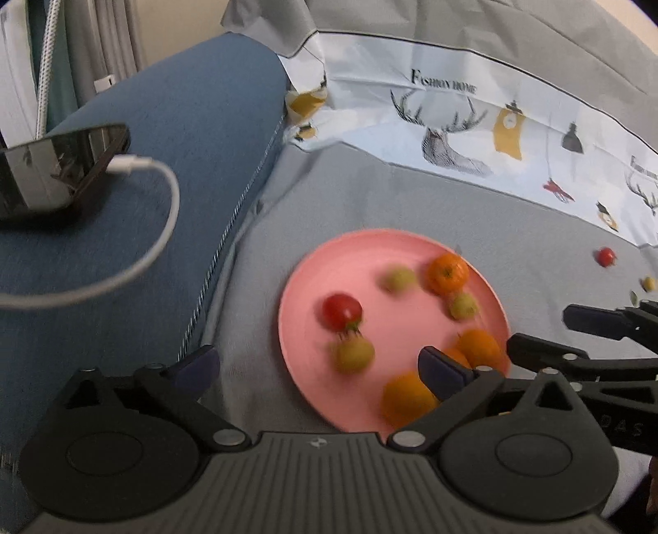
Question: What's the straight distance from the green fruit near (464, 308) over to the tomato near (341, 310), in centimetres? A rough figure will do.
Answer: About 11 cm.

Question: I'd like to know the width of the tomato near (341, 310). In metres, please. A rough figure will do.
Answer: That'd be about 0.03 m.

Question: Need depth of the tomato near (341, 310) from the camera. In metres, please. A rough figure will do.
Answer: 0.23 m, roughly.

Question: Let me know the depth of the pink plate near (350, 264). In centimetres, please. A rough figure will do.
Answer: The depth is 28 cm.

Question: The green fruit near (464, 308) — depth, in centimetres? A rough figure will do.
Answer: The camera is 25 cm from the green fruit near (464, 308).

